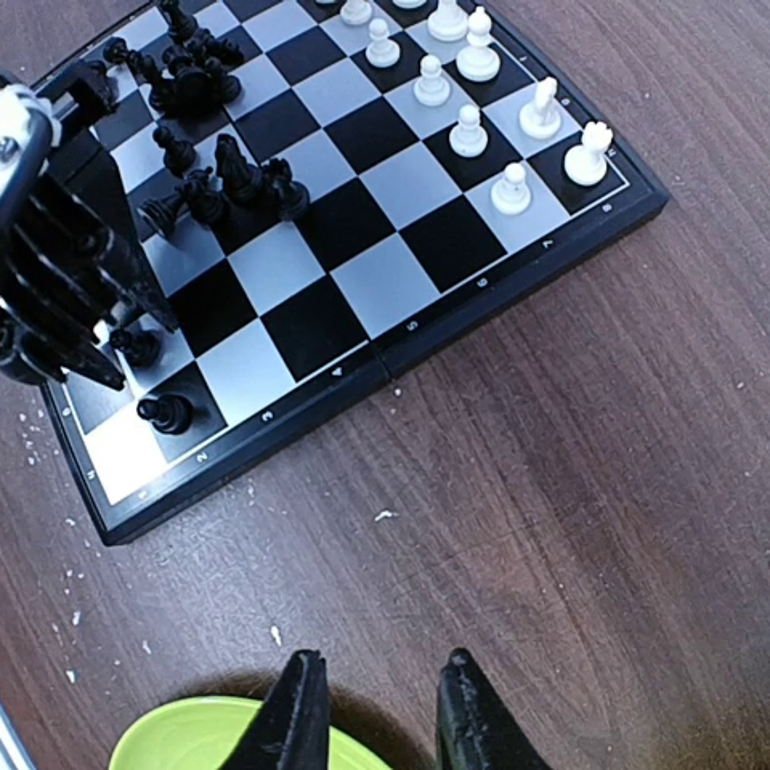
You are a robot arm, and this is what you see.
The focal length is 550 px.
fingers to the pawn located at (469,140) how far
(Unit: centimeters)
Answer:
It measures 19.4 centimeters.
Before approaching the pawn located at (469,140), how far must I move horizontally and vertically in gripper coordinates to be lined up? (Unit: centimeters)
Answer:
To line the gripper up with the pawn located at (469,140) in its own frame, it should move 3.7 centimeters to the right and 9.4 centimeters up.
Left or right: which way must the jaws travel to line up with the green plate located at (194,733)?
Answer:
Left, I think.
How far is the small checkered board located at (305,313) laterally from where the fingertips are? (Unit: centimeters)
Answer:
Estimate: 2.8 centimeters to the left.
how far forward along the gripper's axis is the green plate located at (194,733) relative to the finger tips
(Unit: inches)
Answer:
About 2.1 inches, forward only.
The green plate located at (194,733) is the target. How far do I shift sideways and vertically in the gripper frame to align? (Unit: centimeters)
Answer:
Go 7.9 centimeters to the left and 13.2 centimeters down.
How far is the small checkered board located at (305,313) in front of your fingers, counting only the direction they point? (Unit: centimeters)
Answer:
Approx. 14.0 centimeters.
